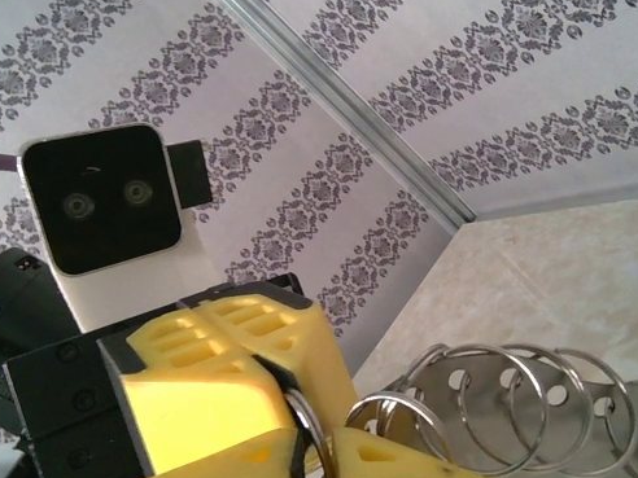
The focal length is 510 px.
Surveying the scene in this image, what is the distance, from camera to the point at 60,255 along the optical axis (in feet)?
0.51

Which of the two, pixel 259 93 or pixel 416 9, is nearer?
pixel 416 9

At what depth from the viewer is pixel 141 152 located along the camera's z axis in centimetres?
16.4

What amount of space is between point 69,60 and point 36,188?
0.63m

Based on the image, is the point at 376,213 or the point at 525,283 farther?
the point at 376,213

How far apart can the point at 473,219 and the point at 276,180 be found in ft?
1.07

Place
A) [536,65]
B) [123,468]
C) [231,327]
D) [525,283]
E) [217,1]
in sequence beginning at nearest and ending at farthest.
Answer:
[231,327]
[123,468]
[536,65]
[525,283]
[217,1]

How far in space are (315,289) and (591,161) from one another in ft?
1.33

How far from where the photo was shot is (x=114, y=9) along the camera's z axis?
70.3 centimetres

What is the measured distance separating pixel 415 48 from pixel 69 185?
554 mm

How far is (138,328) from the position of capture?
0.464 ft

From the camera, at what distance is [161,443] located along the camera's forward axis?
0.10 meters

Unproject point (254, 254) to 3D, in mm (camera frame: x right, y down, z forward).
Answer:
(-95, 23, 752)

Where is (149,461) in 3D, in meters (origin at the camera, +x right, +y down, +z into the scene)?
(-0.036, 0.047, 0.105)

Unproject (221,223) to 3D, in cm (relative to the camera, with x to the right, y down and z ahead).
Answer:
(-14.1, -2.2, 73.7)

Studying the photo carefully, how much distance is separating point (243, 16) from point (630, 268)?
603 millimetres

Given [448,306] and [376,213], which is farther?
[376,213]

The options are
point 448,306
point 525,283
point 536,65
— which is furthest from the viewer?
point 448,306

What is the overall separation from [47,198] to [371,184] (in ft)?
2.27

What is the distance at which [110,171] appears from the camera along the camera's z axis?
160 millimetres

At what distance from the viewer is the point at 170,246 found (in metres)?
0.17

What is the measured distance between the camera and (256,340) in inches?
4.57

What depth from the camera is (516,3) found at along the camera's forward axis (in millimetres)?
491
